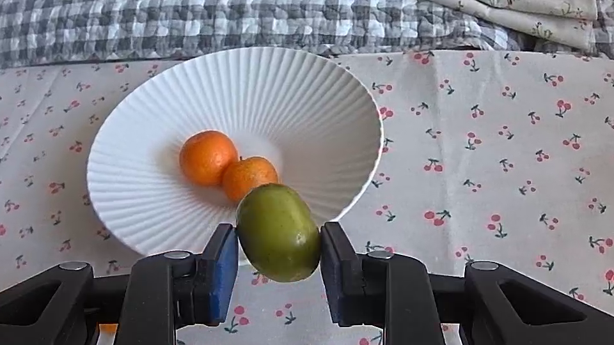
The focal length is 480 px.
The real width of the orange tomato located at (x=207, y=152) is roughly 0.035 m.
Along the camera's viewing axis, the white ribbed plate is 0.380 m out.
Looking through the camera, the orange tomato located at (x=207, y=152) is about 0.330 m away.
